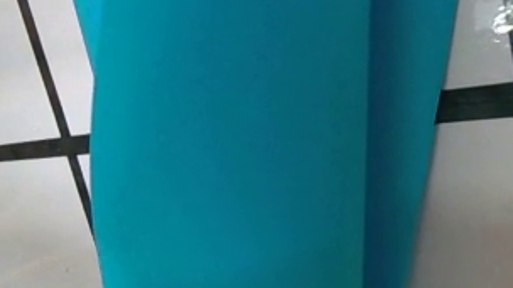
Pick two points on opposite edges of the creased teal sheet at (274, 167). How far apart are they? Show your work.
Actual size ≈ 4.1 cm
Edge pixels: (93, 135), (422, 193)
Size in pixels = √((422 − 93)² + (193 − 135)²) = 334 px
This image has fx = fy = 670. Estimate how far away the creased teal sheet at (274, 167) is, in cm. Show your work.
Distance from the camera = focal length × actual size / size in pixels = 670 × 4.1 / 334 = 8.2 cm
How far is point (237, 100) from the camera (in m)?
0.074
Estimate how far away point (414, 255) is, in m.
0.090
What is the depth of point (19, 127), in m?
0.146
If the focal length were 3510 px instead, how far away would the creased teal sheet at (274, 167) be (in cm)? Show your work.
Distance from the camera = focal length × actual size / size in pixels = 3510 × 4.1 / 334 = 43.1 cm
